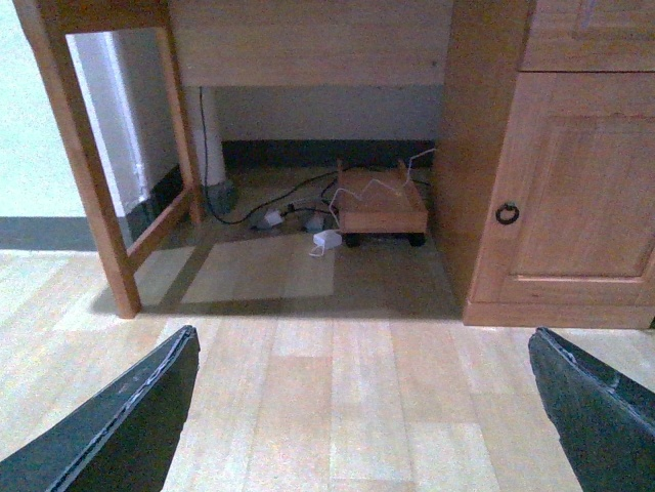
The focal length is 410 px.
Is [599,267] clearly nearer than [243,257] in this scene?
Yes

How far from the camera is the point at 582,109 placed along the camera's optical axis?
0.661 m

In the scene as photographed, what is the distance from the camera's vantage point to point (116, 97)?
0.993 metres

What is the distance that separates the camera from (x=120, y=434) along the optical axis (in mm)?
69

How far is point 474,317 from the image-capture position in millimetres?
907

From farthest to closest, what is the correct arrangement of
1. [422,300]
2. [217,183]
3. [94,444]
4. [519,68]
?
[217,183] → [422,300] → [519,68] → [94,444]

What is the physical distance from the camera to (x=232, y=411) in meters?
0.718

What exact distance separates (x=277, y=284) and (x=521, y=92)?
0.671 metres

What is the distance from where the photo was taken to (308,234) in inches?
49.03

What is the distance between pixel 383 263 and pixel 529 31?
2.085ft

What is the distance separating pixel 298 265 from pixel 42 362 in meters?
0.601

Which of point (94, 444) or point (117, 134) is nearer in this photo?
point (94, 444)

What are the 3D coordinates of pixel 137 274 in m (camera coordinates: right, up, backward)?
(-0.498, -0.061, -1.063)

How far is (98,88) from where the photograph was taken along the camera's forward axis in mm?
946

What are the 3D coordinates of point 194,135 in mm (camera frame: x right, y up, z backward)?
(-408, 353, -1247)

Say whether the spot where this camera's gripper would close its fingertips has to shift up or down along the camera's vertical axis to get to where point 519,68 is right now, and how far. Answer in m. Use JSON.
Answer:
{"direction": "up", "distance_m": 0.312}

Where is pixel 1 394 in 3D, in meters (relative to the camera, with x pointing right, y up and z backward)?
(-0.597, -0.262, -0.739)

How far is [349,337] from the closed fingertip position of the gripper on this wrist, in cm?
79.1

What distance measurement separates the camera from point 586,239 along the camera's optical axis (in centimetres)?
78.9

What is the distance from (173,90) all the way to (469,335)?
3.198 feet

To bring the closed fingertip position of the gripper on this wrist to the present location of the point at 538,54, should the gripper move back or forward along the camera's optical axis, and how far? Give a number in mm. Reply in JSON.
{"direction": "forward", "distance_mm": 525}

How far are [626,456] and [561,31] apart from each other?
0.711 m

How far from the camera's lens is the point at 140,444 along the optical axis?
75 mm

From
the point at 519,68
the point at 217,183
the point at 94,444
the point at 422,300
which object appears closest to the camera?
the point at 94,444

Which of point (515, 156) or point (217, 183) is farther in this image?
point (217, 183)

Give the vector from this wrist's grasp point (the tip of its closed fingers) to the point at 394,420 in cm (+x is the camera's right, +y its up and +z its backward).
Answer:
(10.7, -27.0, -59.9)

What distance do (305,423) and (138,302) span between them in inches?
19.90
